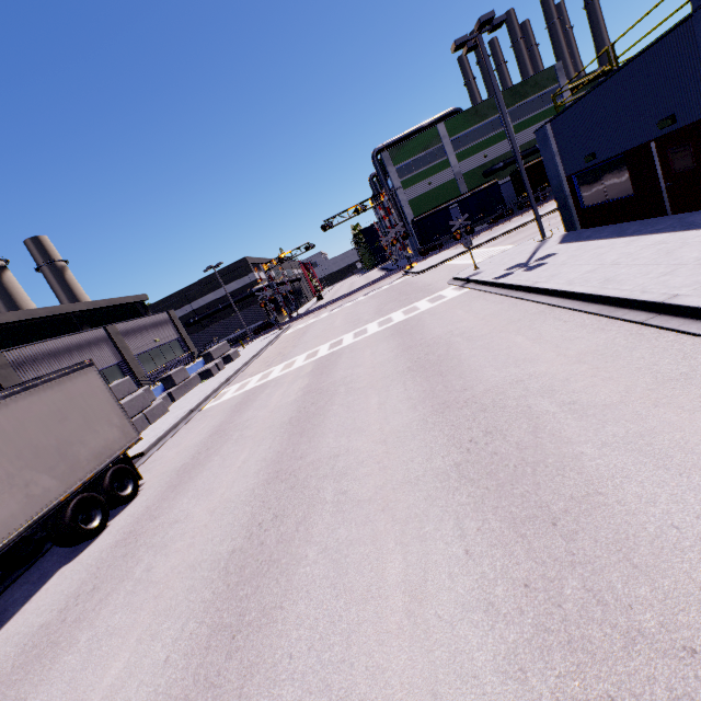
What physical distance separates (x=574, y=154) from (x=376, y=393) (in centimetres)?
1406

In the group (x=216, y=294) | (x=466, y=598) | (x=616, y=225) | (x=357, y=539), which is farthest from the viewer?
(x=216, y=294)

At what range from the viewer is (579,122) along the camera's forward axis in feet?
45.2

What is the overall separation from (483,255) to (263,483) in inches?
902

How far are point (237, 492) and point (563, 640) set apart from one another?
20.6 ft

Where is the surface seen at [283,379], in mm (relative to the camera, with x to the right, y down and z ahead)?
(-3070, 1323, 15977)

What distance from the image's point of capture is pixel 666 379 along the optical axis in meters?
4.79

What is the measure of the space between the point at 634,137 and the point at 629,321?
9.36 meters

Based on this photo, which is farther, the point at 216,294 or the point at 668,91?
the point at 216,294

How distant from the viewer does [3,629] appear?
6438mm

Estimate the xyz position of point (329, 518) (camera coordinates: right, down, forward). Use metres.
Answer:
(-0.32, 2.51, 5.23)

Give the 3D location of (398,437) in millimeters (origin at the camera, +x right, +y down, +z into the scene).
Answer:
(890, 1627, 6551)

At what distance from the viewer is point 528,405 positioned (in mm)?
5648

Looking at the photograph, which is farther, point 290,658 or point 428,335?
point 428,335

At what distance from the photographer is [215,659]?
3.84 m

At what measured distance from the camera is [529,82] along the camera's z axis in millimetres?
45312

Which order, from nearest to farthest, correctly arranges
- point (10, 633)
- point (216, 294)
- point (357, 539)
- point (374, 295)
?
point (357, 539) < point (10, 633) < point (374, 295) < point (216, 294)

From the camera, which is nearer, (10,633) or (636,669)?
(636,669)

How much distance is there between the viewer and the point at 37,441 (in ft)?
26.5

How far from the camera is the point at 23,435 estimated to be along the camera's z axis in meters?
7.84

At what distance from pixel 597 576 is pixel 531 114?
5857cm

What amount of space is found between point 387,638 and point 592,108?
684 inches

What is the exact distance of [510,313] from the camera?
10312 mm
